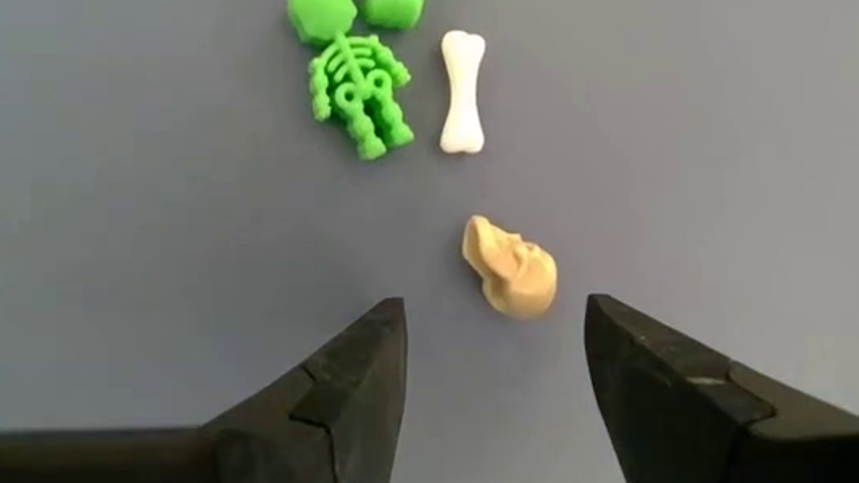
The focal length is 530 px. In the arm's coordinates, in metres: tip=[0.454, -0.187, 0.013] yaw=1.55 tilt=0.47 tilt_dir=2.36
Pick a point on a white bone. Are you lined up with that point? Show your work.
White bone: pixel (463, 90)
Where the gripper would land: (470, 321)
Gap right in the picture ≈ -0.006 m
Gap up in the picture ≈ 0.050 m
Picture right, in the arm's axes = (cos(yaw), sin(yaw)) = (cos(1.55), sin(1.55)) = (0.021, 1.000)
Picture up, in the arm's axes = (-sin(yaw), cos(yaw)) = (-1.000, 0.021)
Move = gap right × picture right + gap up × picture up = -0.006 × (0.021, 1.000) + 0.050 × (-1.000, 0.021) = (-0.050, -0.005) m
Goal = tip + move = (0.454, -0.187) + (-0.050, -0.005) = (0.404, -0.192) m
Distance to move = √((-0.050)² + (-0.005)²) = 0.050 m
Lined up (within 0.02 m)? 0.050 ≥ 0.02, so no
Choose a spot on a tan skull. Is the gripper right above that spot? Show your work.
Tan skull: pixel (510, 266)
Where the gripper would land: (470, 321)
Gap right in the picture ≈ 0.004 m
Gap up in the picture ≈ 0.013 m
Picture right, in the arm's axes = (cos(yaw), sin(yaw)) = (cos(1.55), sin(1.55)) = (0.021, 1.000)
Picture up, in the arm's axes = (-sin(yaw), cos(yaw)) = (-1.000, 0.021)
Move = gap right × picture right + gap up × picture up = 0.004 × (0.021, 1.000) + 0.013 × (-1.000, 0.021) = (-0.013, 0.004) m
Goal = tip + move = (0.454, -0.187) + (-0.013, 0.004) = (0.441, -0.183) m
Distance to move = √((-0.013)² + 0.004²) = 0.014 m
Lined up (within 0.02 m)? 0.014 < 0.02, so yes
